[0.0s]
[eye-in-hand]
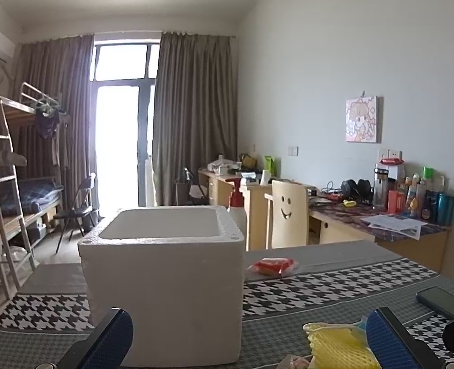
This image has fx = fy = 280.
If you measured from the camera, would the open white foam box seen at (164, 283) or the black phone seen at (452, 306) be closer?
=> The open white foam box
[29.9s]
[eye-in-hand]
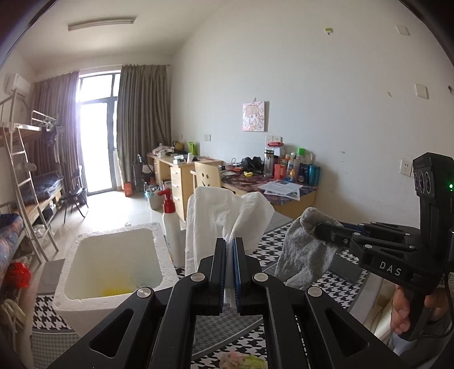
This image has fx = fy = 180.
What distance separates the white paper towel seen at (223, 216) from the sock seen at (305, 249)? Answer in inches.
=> 4.2 in
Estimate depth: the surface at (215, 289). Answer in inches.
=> 2.9 in
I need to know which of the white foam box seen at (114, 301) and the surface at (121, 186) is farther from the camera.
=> The surface at (121, 186)
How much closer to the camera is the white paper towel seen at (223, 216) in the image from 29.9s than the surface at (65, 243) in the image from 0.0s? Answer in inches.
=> 104.2 in
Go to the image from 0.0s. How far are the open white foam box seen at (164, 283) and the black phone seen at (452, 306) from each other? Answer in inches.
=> 19.1 in
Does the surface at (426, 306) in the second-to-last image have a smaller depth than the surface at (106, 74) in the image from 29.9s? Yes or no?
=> Yes
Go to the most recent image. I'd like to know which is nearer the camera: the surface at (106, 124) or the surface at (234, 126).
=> The surface at (234, 126)
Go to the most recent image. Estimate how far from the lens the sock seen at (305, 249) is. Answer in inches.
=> 7.1 in
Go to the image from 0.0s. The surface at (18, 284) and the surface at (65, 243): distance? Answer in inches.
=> 57.9 in
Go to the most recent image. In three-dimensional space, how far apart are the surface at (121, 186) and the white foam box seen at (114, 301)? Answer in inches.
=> 149.2 in
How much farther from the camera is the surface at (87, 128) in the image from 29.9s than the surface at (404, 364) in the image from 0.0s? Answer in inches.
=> 95.9 in
